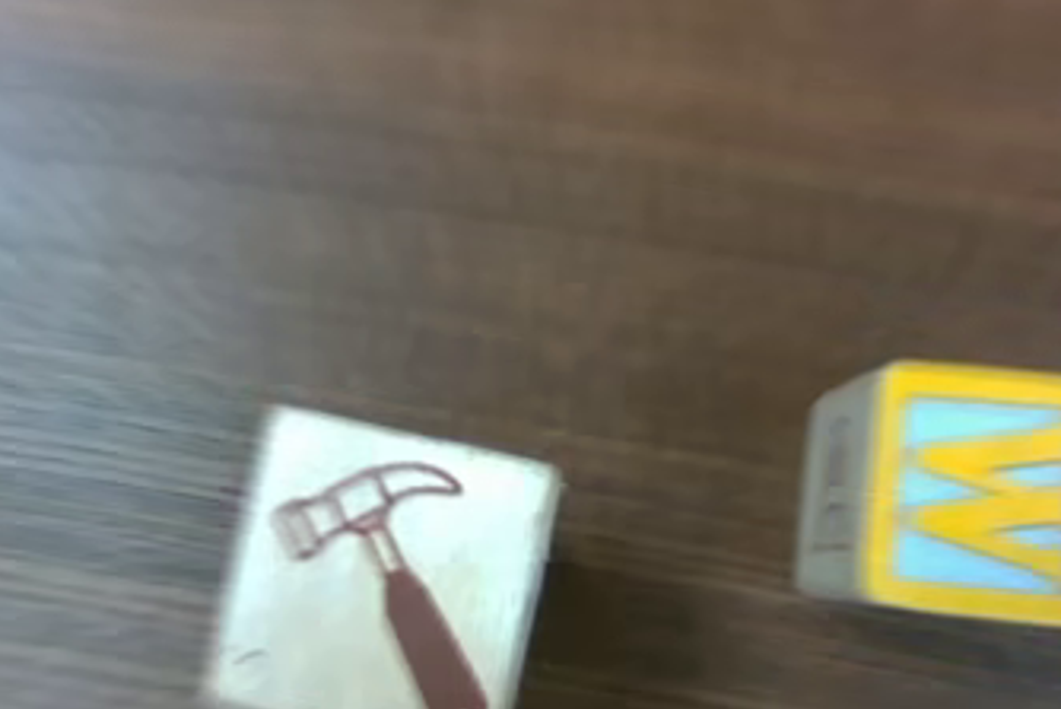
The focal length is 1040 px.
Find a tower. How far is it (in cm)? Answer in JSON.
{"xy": [376, 615], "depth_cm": 9.8}
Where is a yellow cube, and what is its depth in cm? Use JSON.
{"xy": [979, 497], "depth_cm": 12.5}
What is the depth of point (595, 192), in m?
0.165
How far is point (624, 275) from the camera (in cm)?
16.3
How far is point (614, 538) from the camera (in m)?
0.158
